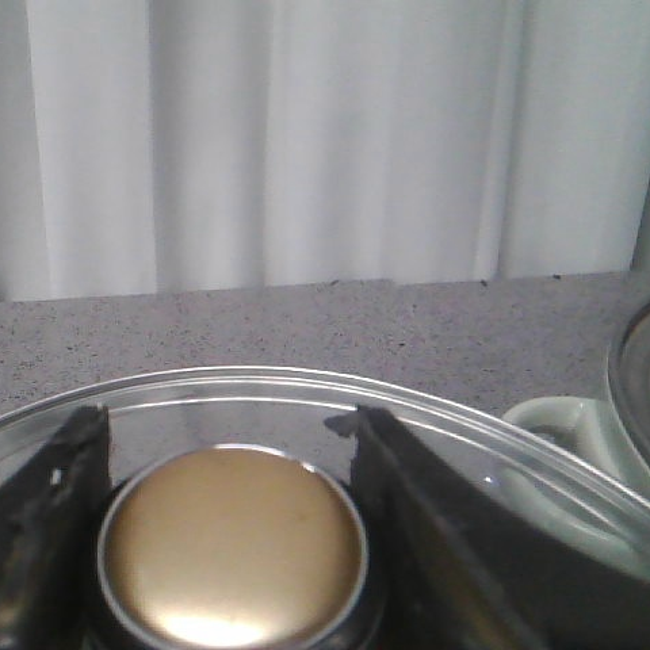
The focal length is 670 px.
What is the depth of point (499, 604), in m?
0.061
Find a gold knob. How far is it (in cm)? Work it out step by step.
Position in the image: (232, 547)
Opposite edges: (99, 547), (366, 547)
Size in the image = 366 - 99 = 267 px
Real size ≈ 3.9 cm
Depth = focal length · real size / size in the image = 670 · 3.9 / 267 = 9.8 cm
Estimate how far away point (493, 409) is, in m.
0.430
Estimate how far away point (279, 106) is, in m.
0.521
